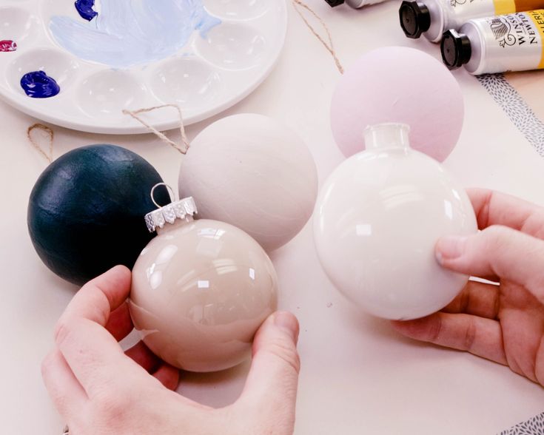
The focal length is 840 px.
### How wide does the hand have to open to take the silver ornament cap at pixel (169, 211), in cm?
2.3 centimetres

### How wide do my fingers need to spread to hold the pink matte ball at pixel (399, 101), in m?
0.064 metres

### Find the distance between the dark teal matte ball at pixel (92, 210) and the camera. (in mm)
376 millimetres

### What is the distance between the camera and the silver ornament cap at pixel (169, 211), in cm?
37.1 centimetres

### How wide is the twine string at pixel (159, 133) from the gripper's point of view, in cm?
1.9 centimetres

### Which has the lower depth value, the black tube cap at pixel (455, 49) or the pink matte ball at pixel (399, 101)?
the pink matte ball

